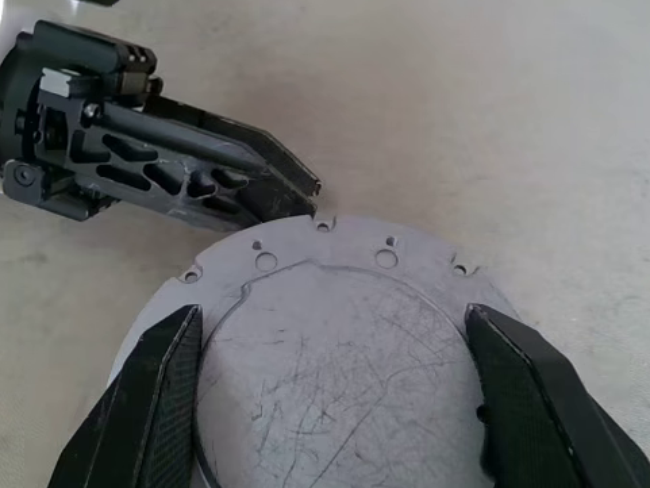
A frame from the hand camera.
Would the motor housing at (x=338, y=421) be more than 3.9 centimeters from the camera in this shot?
yes

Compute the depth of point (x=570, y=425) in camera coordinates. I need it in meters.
0.072 meters.

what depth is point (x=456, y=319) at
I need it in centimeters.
Roughly 10.6 centimeters.

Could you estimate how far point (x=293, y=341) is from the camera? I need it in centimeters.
About 10.1 centimeters.

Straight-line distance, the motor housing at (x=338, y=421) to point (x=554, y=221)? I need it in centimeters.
Straight line: 12.5 centimeters.

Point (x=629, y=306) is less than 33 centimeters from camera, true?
yes

